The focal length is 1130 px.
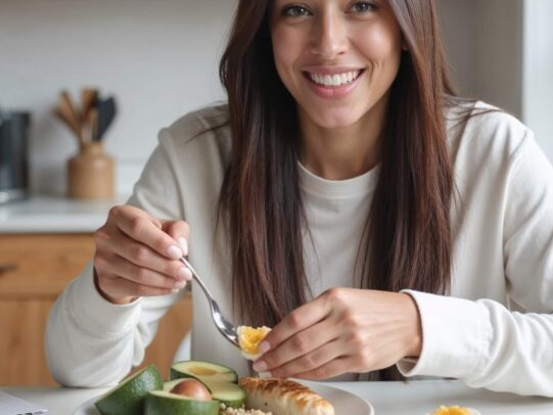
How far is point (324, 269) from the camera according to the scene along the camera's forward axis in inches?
67.7

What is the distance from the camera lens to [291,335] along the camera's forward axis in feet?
4.02

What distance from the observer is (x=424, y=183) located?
1652mm

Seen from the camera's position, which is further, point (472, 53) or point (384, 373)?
point (472, 53)

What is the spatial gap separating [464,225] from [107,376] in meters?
0.57

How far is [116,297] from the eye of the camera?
1.48 metres

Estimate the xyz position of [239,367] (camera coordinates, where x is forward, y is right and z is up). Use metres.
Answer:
(1.66, -0.05, -0.23)

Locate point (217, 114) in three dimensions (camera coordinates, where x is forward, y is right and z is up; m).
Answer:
(1.87, -0.10, 0.15)

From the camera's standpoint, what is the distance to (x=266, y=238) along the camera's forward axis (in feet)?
5.51

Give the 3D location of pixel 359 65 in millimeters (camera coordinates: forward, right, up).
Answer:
(1618, 119, 203)

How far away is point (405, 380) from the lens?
1.55 meters

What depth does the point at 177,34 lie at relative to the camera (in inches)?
138

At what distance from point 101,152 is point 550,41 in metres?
1.33

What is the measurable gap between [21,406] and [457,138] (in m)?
0.78

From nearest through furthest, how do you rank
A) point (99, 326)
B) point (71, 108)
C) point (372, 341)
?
point (372, 341)
point (99, 326)
point (71, 108)

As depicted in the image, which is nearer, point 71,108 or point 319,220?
point 319,220

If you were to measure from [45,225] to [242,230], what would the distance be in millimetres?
1365

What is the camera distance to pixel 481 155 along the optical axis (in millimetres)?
1689

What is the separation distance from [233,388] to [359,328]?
156 mm

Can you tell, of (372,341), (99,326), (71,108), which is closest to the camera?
(372,341)

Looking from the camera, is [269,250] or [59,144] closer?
[269,250]

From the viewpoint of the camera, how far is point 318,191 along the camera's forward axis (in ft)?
5.67

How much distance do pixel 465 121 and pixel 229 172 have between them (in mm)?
370
